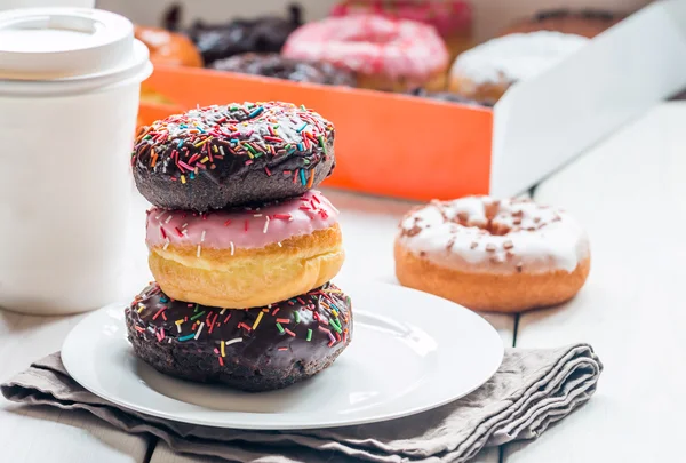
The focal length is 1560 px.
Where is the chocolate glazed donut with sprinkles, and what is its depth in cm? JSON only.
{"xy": [240, 337], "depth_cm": 59.5}
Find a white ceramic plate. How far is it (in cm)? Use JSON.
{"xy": [343, 393], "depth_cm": 60.5}
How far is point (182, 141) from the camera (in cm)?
58.8
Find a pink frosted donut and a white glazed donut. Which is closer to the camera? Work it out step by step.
Pink frosted donut: pixel (245, 252), depth ≈ 59.3 cm
White glazed donut: pixel (493, 254), depth ≈ 70.0 cm
Comparison: 59.3 < 70.0
Closer to the camera: pink frosted donut
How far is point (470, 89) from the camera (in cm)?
98.4
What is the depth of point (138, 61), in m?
0.691
